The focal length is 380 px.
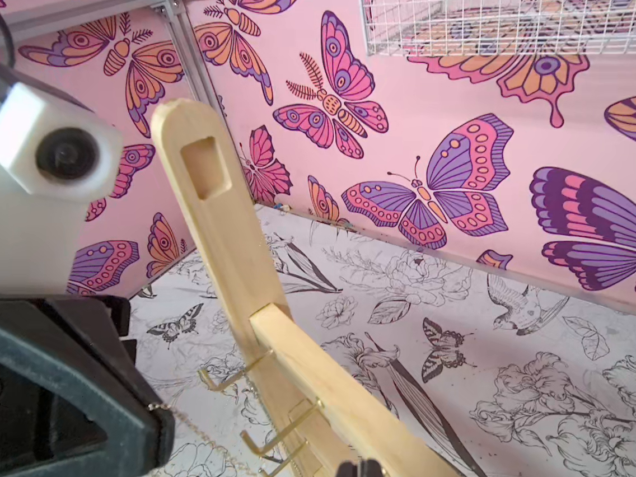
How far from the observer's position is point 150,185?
782mm

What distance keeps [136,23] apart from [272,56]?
0.806 feet

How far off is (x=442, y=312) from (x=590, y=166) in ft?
0.812

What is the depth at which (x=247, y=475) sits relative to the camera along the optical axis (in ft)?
1.334

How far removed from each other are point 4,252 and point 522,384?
1.506 feet

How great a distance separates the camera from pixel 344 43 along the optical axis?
0.563 meters

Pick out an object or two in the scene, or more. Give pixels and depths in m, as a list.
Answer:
- stand (353,394): 0.152 m

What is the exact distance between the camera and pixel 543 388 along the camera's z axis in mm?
394

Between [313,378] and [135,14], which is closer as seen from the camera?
[313,378]

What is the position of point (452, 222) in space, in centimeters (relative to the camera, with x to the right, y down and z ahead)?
(21.8, -2.3, 59.3)

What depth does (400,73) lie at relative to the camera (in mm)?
529

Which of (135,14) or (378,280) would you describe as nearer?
(378,280)

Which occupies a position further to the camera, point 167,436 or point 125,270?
point 125,270

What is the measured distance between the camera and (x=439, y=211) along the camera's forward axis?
0.598 meters

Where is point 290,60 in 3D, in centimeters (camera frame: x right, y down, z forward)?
(-4.1, -26.7, 64.6)

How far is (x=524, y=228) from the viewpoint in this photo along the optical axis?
0.516m

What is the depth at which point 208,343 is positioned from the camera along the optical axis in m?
0.574

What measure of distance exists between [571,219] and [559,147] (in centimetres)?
9.4
